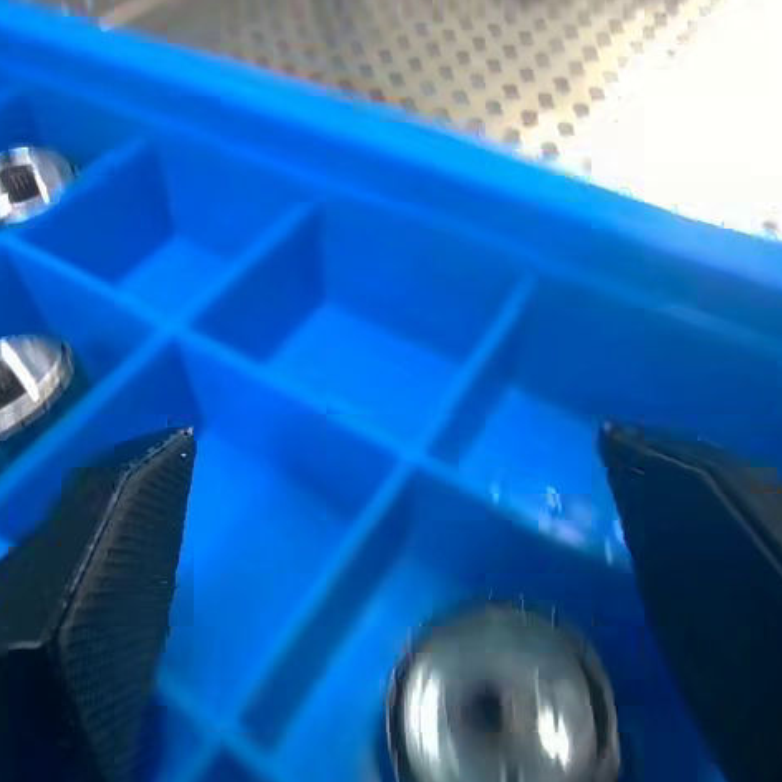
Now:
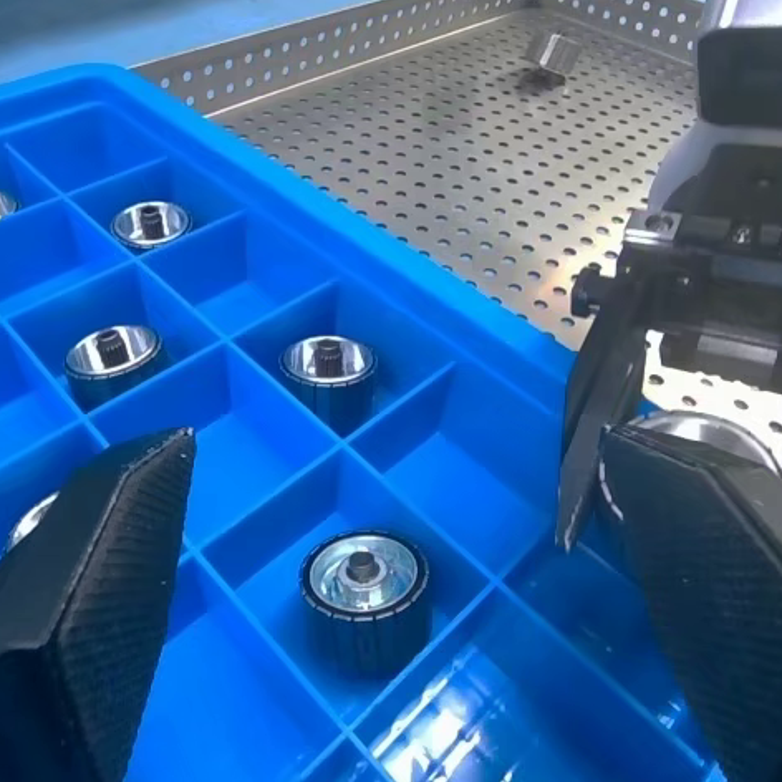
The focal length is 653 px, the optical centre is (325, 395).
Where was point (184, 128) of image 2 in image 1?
[31, 30]
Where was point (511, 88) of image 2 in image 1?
out of view
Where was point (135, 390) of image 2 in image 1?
[45, 438]
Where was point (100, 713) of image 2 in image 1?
on the gripper
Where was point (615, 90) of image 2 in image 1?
out of view
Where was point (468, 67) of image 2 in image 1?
out of view
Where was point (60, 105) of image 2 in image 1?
out of view
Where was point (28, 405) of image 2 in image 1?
out of view
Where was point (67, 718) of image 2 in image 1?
on the gripper
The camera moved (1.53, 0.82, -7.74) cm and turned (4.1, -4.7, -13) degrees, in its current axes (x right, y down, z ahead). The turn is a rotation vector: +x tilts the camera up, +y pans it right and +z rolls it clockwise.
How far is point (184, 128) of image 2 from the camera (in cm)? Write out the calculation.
In image 1: (31, 30)
Lens distortion: too large to triangulate
Depth: about 26.8 cm
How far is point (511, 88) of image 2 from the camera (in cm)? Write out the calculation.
In image 1: out of view, so can't triangulate
Depth: about 44.7 cm
